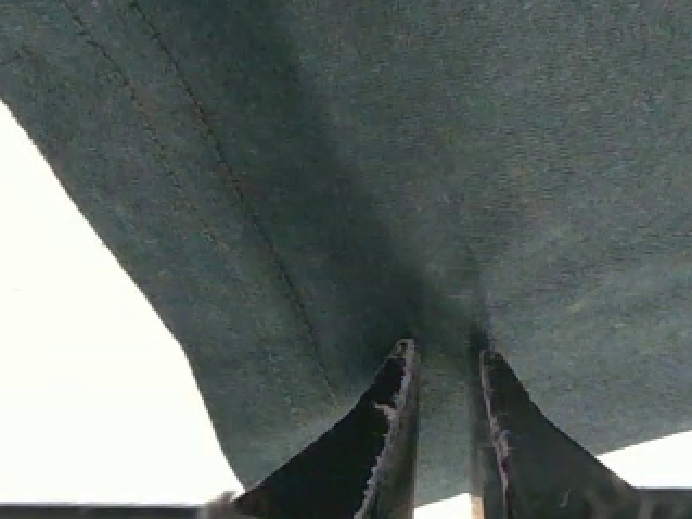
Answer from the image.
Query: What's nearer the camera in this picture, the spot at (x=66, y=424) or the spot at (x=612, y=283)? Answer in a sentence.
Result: The nearer to the camera, of the spot at (x=66, y=424) and the spot at (x=612, y=283), is the spot at (x=612, y=283).
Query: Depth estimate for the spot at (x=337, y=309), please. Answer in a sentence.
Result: By my estimate, the spot at (x=337, y=309) is 0.131 m from the camera.
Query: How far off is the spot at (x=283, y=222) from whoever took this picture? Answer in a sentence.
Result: From the lens, the spot at (x=283, y=222) is about 0.119 m away.
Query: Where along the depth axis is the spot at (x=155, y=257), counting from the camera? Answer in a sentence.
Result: The camera's distance to the spot at (x=155, y=257) comes out to 0.122 m.
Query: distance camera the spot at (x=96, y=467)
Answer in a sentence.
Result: Relative to the camera, the spot at (x=96, y=467) sits at a depth of 0.174 m.
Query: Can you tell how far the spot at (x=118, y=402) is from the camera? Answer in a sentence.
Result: The range from the camera to the spot at (x=118, y=402) is 0.161 m.
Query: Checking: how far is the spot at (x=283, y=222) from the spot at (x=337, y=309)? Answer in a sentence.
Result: Between the spot at (x=283, y=222) and the spot at (x=337, y=309), the distance is 0.019 m.
